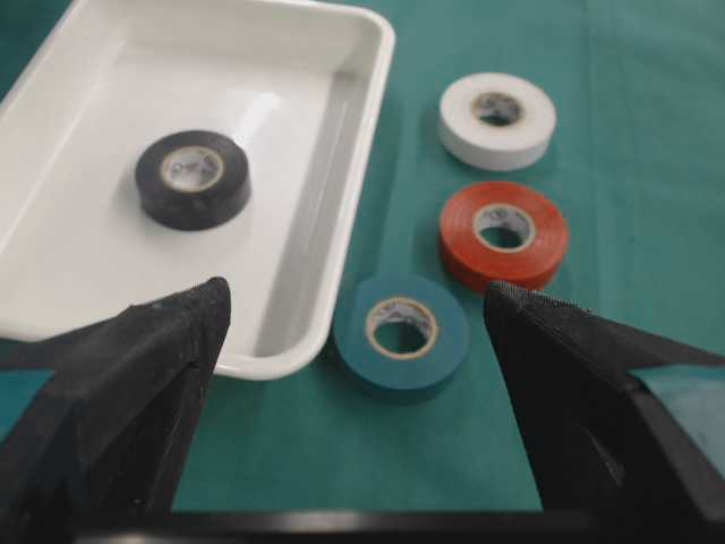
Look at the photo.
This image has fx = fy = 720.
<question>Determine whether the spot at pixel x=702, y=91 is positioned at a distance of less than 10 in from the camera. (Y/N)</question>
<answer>N</answer>
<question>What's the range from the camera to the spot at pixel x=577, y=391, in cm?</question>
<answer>Depth: 11.7 cm.</answer>
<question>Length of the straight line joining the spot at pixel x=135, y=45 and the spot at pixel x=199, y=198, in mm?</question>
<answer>Roughly 180 mm in a straight line.</answer>
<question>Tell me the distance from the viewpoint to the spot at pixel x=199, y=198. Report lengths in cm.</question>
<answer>Maybe 41.1 cm.</answer>
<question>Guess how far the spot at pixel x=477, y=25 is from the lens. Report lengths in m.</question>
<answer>The spot at pixel x=477, y=25 sits about 0.557 m away.</answer>
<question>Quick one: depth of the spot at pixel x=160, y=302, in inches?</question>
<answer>The camera is 5.5 in from the spot at pixel x=160, y=302.</answer>
